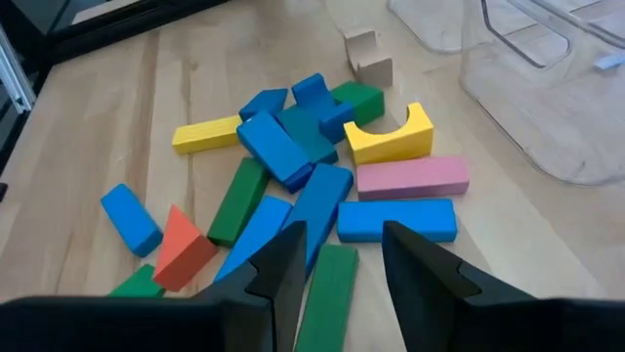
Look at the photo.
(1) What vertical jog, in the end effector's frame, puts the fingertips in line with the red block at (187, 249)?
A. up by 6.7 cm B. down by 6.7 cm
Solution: B
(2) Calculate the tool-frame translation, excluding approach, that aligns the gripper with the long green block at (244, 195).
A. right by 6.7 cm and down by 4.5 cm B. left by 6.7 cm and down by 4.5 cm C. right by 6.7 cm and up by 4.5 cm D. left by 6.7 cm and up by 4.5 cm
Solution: B
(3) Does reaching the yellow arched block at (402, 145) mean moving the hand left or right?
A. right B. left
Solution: A
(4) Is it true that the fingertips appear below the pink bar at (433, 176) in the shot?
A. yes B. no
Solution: A
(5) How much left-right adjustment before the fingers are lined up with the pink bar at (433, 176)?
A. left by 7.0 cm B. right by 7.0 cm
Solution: B
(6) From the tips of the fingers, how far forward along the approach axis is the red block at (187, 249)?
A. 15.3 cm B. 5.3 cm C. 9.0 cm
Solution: C
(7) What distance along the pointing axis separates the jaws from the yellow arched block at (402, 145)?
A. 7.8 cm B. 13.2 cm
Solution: B
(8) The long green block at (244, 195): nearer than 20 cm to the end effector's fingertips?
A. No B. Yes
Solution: B
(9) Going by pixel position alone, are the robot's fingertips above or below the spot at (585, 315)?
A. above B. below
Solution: A
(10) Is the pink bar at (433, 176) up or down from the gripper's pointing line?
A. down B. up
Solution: A
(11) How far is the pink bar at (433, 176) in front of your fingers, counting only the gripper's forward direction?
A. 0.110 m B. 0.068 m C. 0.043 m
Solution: A
